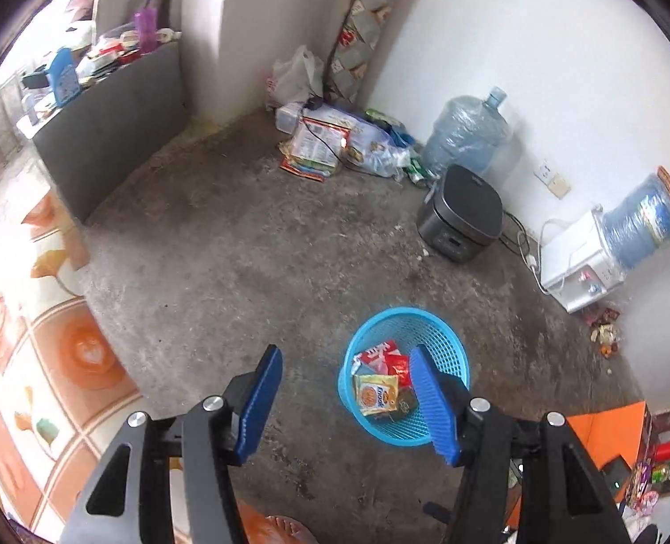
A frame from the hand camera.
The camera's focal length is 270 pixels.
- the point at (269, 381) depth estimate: 4in
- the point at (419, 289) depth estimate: 30in
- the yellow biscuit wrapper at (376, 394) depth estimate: 21in
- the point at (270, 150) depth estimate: 35in
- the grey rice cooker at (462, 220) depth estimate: 26in
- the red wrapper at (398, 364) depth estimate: 22in
